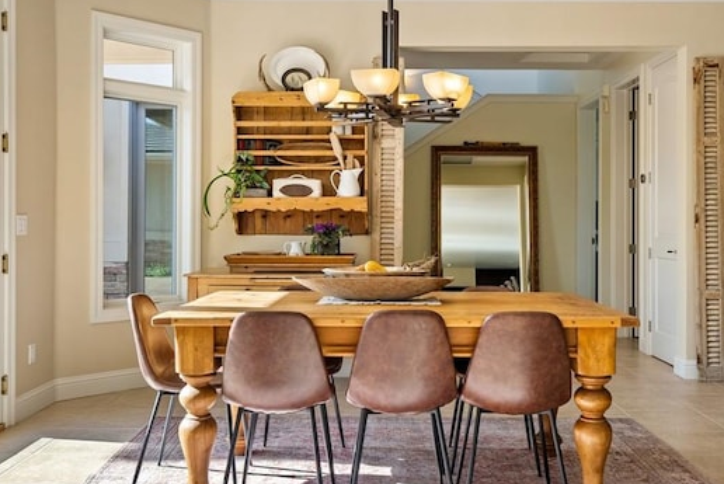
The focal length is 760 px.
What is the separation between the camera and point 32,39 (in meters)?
4.53

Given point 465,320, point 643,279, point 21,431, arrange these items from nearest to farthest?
point 465,320 → point 21,431 → point 643,279

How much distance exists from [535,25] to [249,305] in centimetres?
346

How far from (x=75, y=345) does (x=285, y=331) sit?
109 inches

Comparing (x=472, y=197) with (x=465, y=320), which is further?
(x=472, y=197)

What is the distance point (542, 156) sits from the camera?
28.7ft

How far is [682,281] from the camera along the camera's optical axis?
548cm

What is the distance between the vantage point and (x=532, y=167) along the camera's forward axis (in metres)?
8.73

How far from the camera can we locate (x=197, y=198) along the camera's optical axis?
542 centimetres

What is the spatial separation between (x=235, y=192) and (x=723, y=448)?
3.41 m

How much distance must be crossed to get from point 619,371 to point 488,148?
366 centimetres

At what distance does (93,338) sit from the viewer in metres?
5.01

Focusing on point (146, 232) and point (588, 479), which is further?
point (146, 232)

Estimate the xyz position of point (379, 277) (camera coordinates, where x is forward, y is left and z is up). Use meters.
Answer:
(3.09, -0.07, -0.14)

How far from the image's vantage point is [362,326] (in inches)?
106

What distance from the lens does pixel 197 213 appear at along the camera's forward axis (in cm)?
543

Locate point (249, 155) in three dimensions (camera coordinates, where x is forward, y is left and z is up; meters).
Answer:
(5.33, 0.79, 0.61)

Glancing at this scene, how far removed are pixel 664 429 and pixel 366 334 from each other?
2265mm

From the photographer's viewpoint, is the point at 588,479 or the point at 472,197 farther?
the point at 472,197

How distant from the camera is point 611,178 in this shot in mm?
7337

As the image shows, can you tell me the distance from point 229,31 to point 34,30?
1.40m

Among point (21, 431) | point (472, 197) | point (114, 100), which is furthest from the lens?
point (472, 197)

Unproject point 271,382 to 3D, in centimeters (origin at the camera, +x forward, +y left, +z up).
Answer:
(272, 32, -50)
